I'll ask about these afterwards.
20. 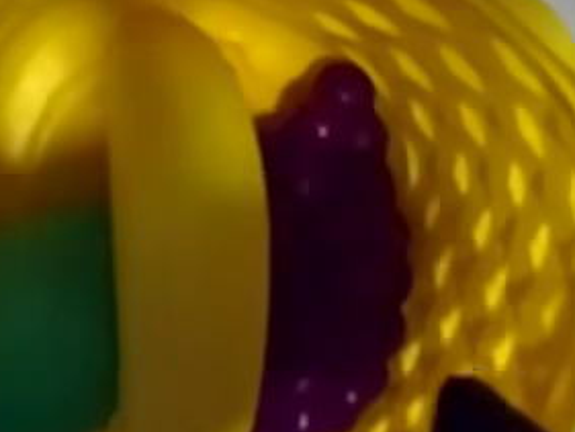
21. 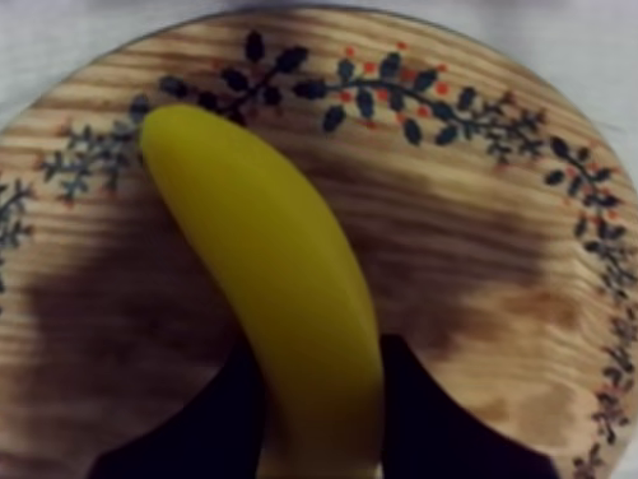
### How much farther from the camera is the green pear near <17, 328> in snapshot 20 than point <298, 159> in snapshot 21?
4.7 centimetres

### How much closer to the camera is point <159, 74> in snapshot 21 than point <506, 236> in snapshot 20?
10.1 centimetres

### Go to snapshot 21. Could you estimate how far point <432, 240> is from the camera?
14.8 centimetres

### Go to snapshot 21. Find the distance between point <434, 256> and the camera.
15.1 centimetres

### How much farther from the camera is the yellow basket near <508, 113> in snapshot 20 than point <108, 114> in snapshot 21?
8.3 centimetres

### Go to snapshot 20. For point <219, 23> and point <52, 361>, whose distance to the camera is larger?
point <219, 23>

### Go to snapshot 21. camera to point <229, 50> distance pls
11.6 centimetres

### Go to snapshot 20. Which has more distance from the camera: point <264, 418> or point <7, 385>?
point <264, 418>

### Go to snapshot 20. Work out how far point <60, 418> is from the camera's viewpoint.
18.6 centimetres

